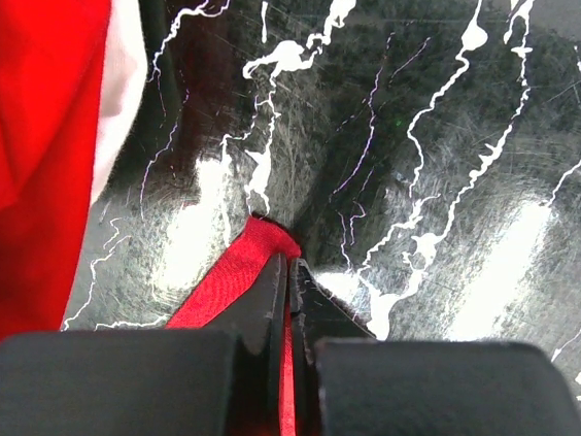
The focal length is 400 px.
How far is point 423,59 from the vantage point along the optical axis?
0.123 meters

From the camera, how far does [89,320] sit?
0.173 metres

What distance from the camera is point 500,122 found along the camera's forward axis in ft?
0.416

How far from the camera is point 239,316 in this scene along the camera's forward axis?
89 millimetres

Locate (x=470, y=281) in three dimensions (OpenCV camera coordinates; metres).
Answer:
(0.067, 0.024, 0.148)

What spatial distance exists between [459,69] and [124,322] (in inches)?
6.32

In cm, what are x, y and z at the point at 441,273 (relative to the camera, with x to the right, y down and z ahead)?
(5.6, 2.1, 14.8)

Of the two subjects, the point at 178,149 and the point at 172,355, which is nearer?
the point at 172,355

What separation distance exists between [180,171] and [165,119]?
19 mm

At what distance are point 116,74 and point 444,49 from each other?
0.316 feet

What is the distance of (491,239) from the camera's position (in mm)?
141

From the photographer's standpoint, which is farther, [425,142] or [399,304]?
[399,304]

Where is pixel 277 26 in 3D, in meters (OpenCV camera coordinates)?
(-0.004, -0.059, 0.124)

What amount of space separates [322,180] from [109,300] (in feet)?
0.338

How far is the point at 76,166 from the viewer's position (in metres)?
0.099

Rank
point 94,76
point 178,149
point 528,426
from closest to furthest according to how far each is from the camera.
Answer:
point 528,426 < point 94,76 < point 178,149

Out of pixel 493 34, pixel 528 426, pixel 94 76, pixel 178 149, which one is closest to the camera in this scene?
pixel 528 426

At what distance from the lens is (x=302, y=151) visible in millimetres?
137

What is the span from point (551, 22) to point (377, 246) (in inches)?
3.43

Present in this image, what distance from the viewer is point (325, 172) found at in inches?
5.47

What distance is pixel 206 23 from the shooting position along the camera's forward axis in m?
0.125

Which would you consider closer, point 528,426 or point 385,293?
point 528,426

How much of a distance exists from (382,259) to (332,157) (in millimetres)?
43
